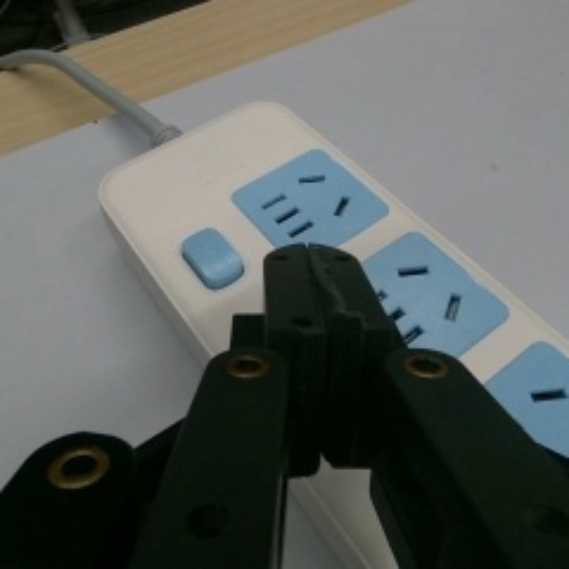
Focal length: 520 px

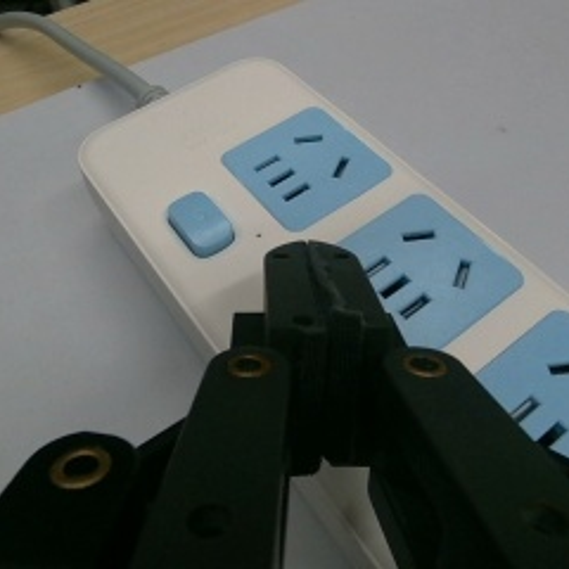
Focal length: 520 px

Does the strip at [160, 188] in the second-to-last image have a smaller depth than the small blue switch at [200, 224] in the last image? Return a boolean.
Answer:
false
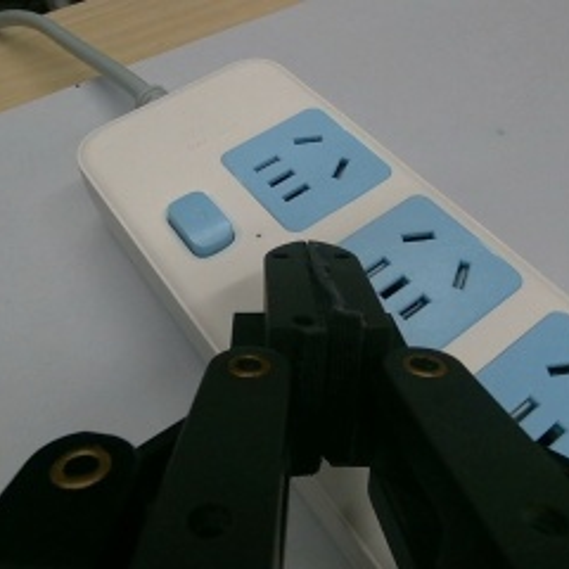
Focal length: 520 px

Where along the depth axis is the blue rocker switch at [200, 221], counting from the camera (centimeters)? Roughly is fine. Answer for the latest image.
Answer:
around 13 centimetres
